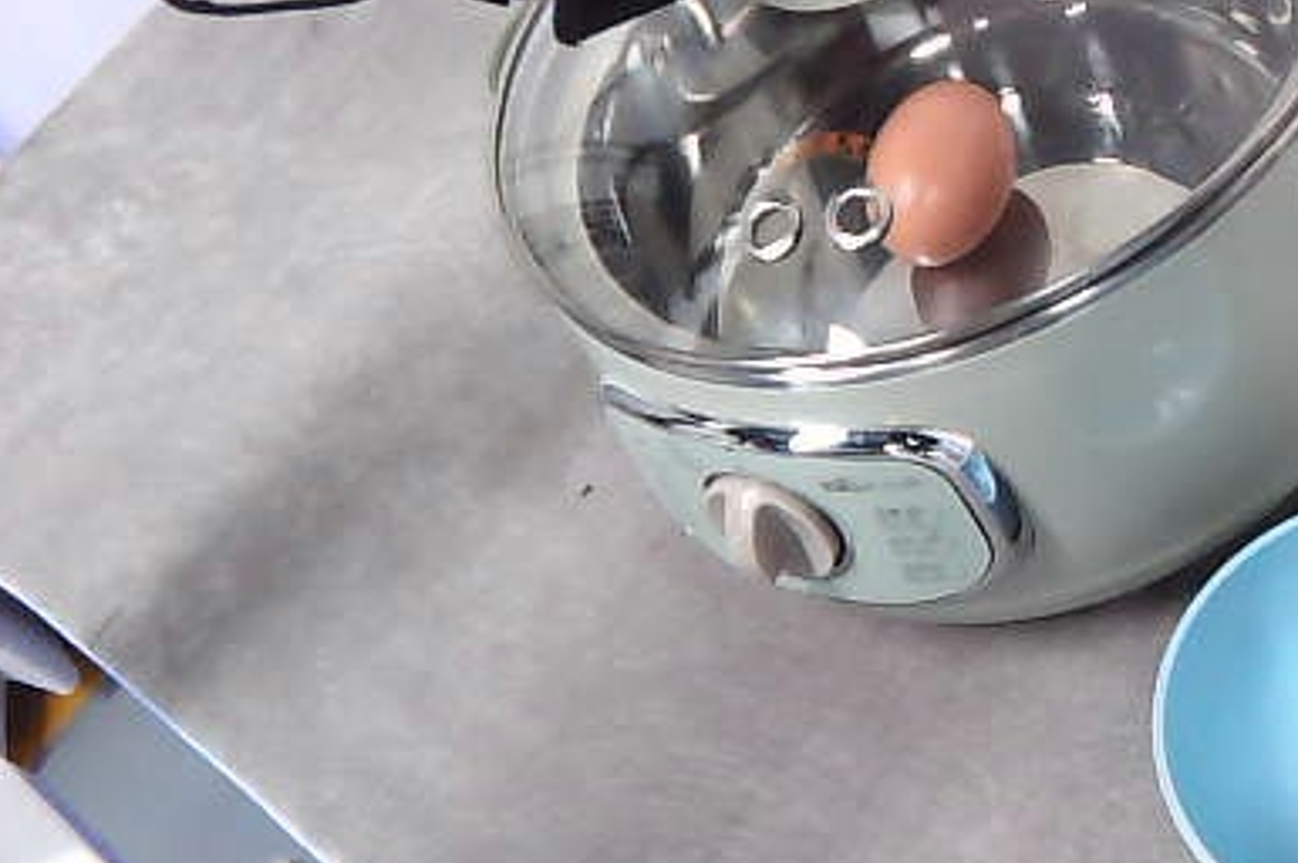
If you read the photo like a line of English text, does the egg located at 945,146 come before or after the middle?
After
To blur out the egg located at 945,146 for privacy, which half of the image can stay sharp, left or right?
Left
